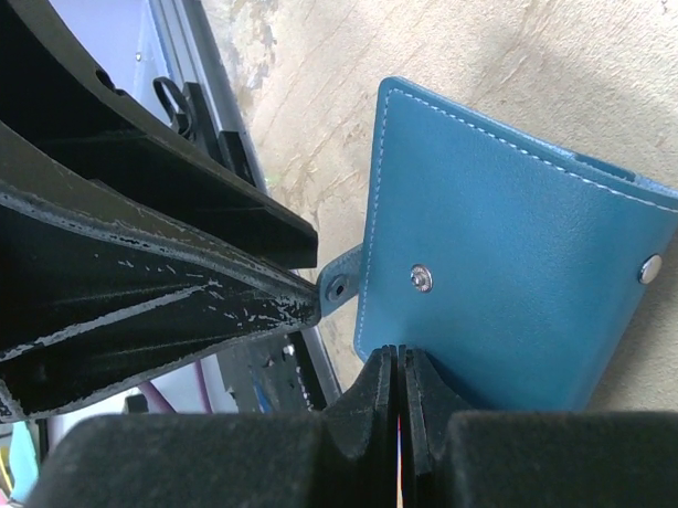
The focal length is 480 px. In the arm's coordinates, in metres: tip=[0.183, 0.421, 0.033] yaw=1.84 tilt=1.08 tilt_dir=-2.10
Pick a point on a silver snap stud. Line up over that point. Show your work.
Silver snap stud: at (650, 270)
Going straight down, the gripper lands at: (464, 351)
Offset right in the picture ~ 0.069 m
Offset up in the picture ~ 0.034 m
Picture right, in the arm's axes = (cos(yaw), sin(yaw)) = (cos(1.84), sin(1.84)) = (-0.266, 0.964)
Picture up, in the arm's axes = (-sin(yaw), cos(yaw)) = (-0.964, -0.266)
Move = offset right * picture right + offset up * picture up = 0.069 * (-0.266, 0.964) + 0.034 * (-0.964, -0.266) = (-0.051, 0.057) m
Target = tip + move = (0.183, 0.421) + (-0.051, 0.057) = (0.132, 0.478) m
Distance to move = sqrt((-0.051)**2 + 0.057**2) = 0.076 m
Lined up already (within 0.02 m)? 0.076 >= 0.02, so no
